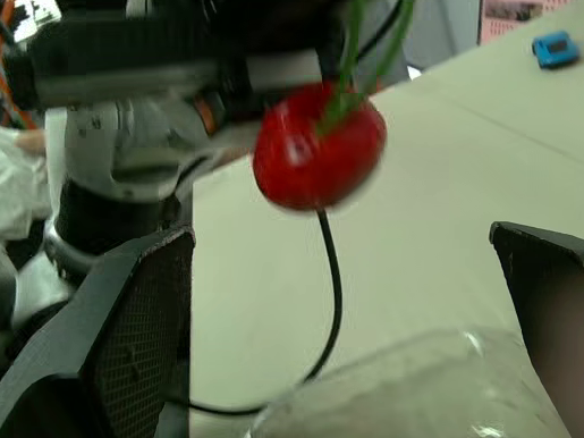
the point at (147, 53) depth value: 0.096 metres
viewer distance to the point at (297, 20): 0.090 metres
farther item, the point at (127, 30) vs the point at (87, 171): the point at (87, 171)
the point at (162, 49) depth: 0.096 metres
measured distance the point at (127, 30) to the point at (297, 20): 0.037 metres
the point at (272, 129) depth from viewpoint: 0.095 metres
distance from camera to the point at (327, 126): 0.089 metres
